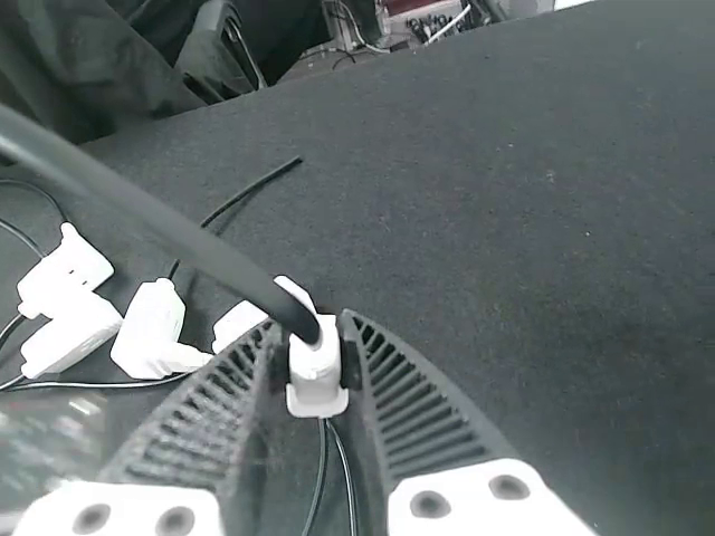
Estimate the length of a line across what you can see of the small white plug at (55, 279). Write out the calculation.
Actual size ≈ 5.8 cm
Edge pixels: (22, 313), (91, 245)
Size in pixels = √((91 - 22)² + (313 - 245)²) = 97 px
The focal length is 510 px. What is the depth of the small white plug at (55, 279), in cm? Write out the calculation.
Depth = focal length × actual size / size in pixels = 510 × 5.8 / 97 = 30.5 cm
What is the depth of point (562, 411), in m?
0.223
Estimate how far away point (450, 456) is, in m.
0.086
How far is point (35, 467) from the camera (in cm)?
27.1
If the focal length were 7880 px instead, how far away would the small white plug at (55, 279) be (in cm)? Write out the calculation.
Depth = focal length × actual size / size in pixels = 7880 × 5.8 / 97 = 471.2 cm
